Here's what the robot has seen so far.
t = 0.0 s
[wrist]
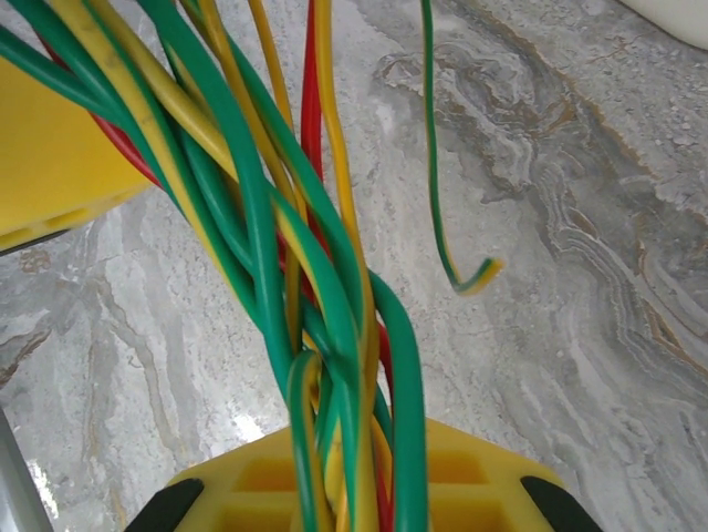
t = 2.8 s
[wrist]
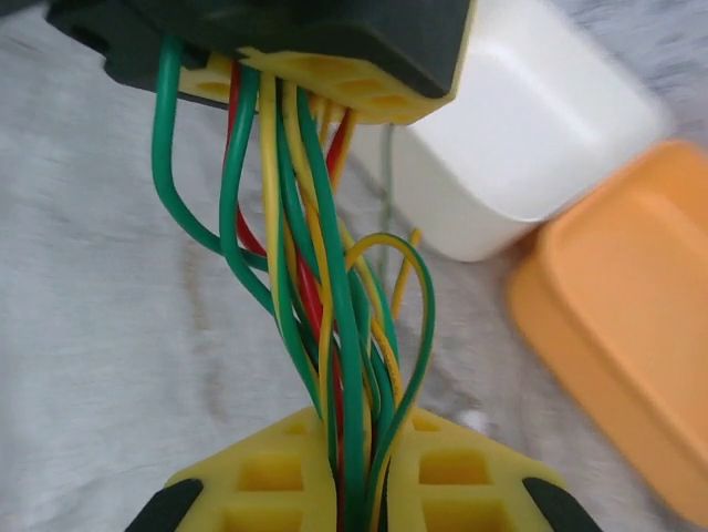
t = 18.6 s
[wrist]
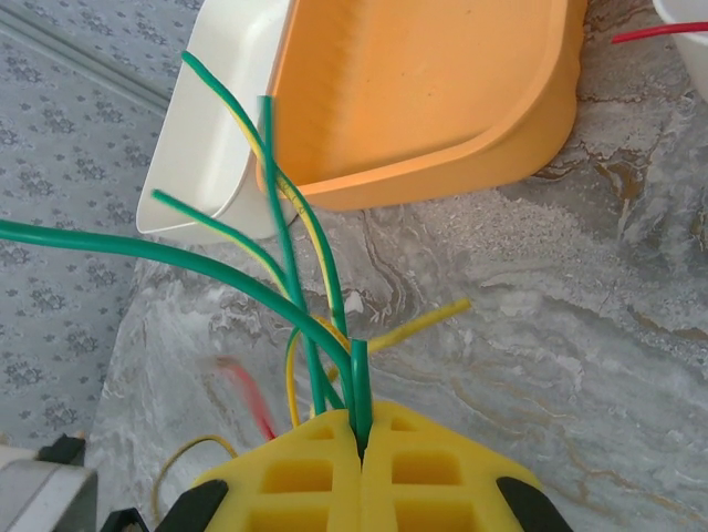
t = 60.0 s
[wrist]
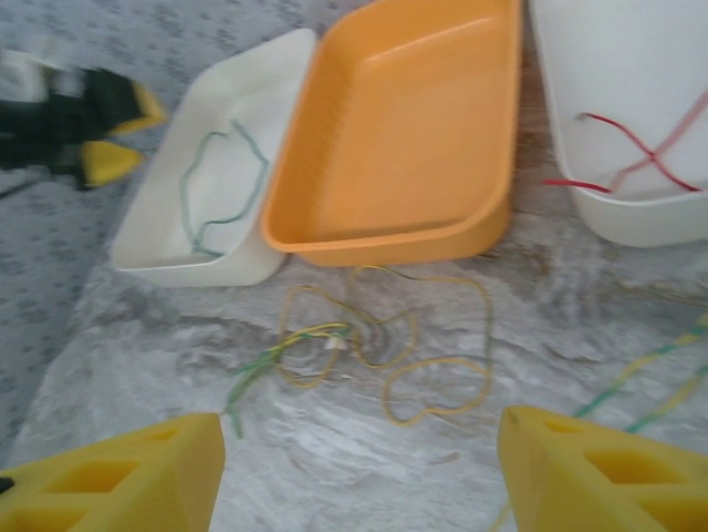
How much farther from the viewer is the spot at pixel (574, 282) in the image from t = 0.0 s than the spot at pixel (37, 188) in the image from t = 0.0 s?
approximately 8.6 cm

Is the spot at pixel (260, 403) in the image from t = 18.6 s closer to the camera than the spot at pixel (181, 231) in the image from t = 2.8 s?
no

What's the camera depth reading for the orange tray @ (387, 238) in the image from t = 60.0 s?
approximately 35.1 cm

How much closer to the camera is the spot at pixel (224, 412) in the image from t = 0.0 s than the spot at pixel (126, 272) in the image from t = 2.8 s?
5.5 cm

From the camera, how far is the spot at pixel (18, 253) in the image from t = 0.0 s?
approximately 25.4 cm

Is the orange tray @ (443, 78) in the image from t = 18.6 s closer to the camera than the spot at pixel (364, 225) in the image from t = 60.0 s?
yes

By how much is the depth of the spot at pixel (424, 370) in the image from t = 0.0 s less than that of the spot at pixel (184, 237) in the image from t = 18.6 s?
30.1 cm

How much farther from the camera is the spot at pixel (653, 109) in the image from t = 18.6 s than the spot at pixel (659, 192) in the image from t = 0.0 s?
4.5 cm

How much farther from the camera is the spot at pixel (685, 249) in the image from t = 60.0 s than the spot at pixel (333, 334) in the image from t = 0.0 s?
24.8 cm

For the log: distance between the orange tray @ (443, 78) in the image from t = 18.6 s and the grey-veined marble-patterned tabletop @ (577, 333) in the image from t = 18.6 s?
approximately 21.7 cm

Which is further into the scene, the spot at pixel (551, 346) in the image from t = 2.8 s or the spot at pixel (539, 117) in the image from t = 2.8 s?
the spot at pixel (539, 117) in the image from t = 2.8 s

